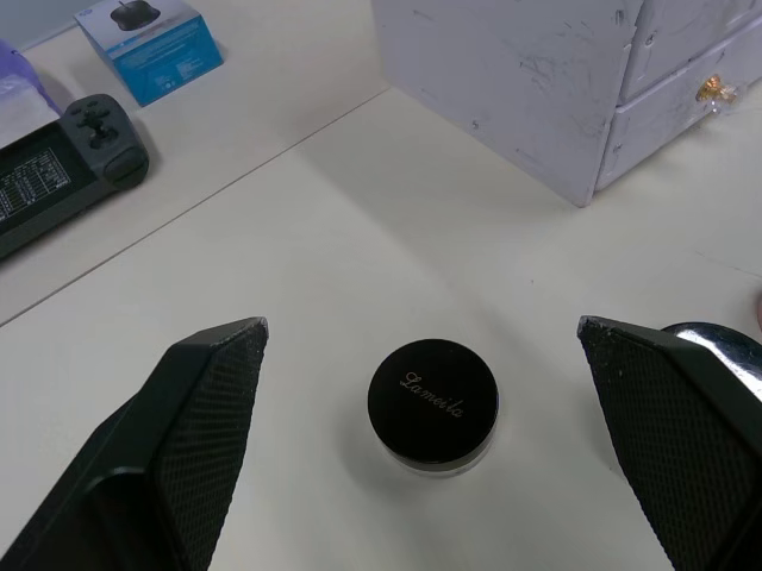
To grasp the black compact, the gripper must open about 5 cm.
The estimated depth of the black compact from the camera is 19 cm.
